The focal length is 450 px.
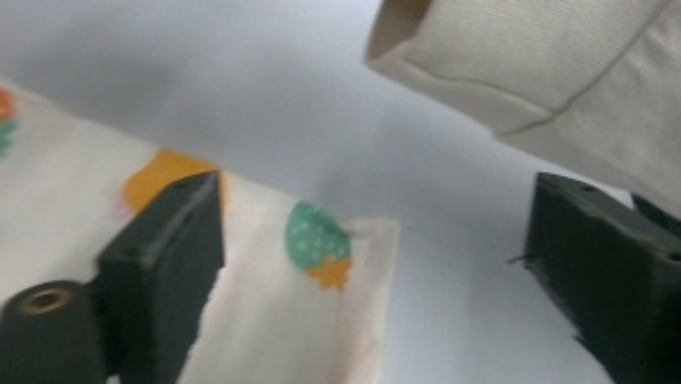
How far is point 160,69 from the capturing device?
0.171 metres

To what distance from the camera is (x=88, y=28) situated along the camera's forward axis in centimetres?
16.8

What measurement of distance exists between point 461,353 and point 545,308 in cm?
5.0

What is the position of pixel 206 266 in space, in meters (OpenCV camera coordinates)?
(-0.027, 0.015, 0.090)

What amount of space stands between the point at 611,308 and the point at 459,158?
14.0cm

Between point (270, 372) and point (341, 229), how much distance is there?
0.055 m

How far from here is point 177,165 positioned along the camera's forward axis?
149 millimetres

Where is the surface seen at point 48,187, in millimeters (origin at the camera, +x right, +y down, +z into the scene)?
(-85, -1, 130)

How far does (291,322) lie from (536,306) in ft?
0.344

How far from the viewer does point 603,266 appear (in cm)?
8.1

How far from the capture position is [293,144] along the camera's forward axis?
0.582 ft

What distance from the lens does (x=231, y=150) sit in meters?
0.164

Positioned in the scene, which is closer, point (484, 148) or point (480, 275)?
point (480, 275)

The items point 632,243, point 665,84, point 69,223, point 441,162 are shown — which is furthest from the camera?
point 441,162

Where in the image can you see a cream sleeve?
[601, 38]

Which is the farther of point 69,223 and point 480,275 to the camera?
point 480,275

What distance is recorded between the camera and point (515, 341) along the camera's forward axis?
0.171 meters

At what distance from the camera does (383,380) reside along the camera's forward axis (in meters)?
0.142
